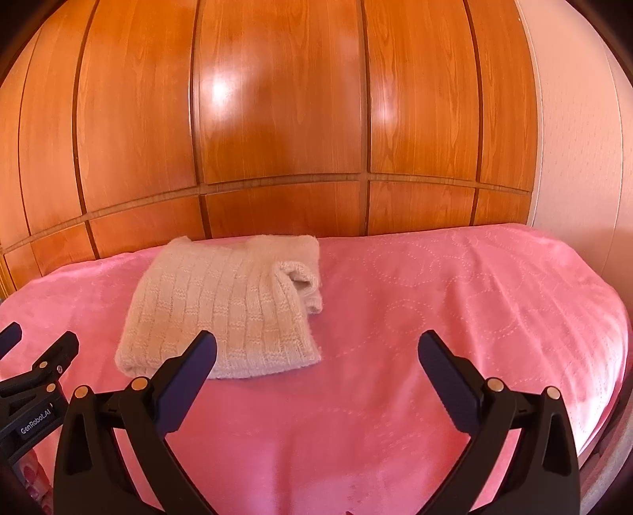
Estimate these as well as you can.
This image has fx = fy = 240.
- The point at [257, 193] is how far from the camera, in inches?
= 21.3
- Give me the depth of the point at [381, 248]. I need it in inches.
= 19.6
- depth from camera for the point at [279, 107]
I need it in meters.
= 0.453
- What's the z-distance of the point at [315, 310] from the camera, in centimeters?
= 31.5
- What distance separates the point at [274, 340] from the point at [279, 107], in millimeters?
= 477
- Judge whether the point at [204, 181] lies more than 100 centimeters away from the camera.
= nope
